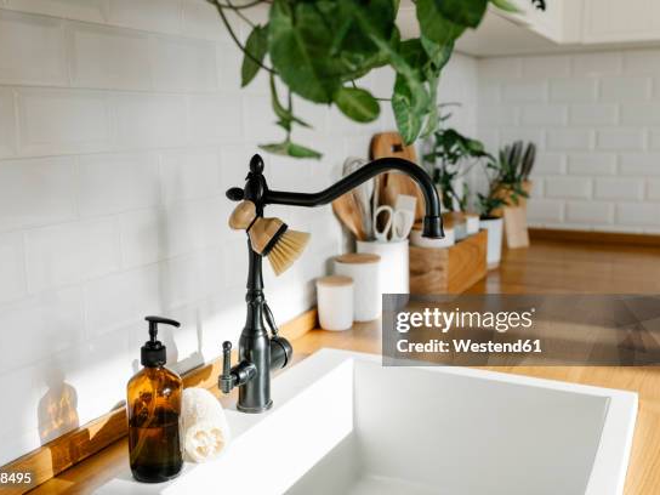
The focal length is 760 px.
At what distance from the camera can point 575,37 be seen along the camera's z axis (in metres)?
2.18

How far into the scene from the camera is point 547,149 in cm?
253

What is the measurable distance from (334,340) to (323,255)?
0.21m

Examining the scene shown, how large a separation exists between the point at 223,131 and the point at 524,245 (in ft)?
4.82

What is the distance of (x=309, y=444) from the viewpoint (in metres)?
1.07

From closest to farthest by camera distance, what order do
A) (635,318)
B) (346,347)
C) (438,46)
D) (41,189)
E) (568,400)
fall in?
1. (438,46)
2. (41,189)
3. (568,400)
4. (346,347)
5. (635,318)

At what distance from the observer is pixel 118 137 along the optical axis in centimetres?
95

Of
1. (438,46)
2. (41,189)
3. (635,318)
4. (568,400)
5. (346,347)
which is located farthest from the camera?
(635,318)

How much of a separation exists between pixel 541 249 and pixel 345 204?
1003 mm

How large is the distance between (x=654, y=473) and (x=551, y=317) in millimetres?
685

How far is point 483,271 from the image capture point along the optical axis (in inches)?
76.8

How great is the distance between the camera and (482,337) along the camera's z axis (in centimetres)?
141

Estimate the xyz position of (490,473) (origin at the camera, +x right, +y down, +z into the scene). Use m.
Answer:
(0.23, 0.33, 1.10)

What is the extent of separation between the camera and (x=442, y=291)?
1.69m

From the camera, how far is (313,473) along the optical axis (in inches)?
42.5

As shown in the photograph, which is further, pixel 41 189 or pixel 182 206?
pixel 182 206

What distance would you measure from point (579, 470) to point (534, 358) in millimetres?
296

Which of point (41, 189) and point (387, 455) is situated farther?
point (387, 455)

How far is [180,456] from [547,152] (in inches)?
79.0

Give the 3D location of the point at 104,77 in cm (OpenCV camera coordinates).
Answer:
(-27, -21, 92)

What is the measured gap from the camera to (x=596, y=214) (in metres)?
2.49

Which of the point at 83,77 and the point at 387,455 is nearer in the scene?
the point at 83,77

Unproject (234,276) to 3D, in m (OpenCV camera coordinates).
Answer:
(-0.15, 0.05, 1.23)
